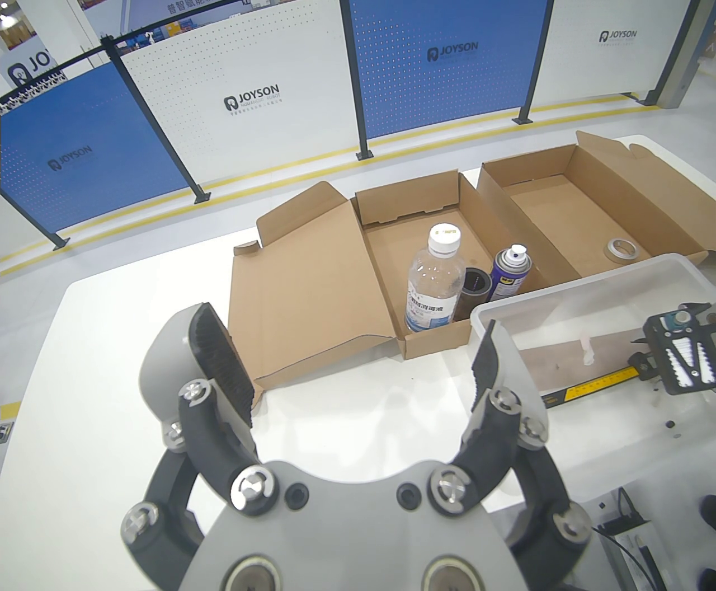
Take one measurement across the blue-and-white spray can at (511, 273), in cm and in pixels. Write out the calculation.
Physical span ≈ 3.9 cm
Endpoints: (492, 269), (524, 277)
Apparent span = √((524 - 492)² + (277 - 269)²) = 33 px
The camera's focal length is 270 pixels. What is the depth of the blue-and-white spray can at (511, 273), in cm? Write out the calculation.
Depth = focal length · physical span / apparent span = 270 · 3.9 / 33 = 31.9 cm
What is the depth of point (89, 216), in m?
2.29
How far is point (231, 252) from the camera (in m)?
0.57
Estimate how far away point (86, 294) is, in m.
0.58
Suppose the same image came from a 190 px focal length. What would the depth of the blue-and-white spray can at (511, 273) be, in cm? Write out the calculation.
Depth = focal length · physical span / apparent span = 190 · 3.9 / 33 = 22.5 cm
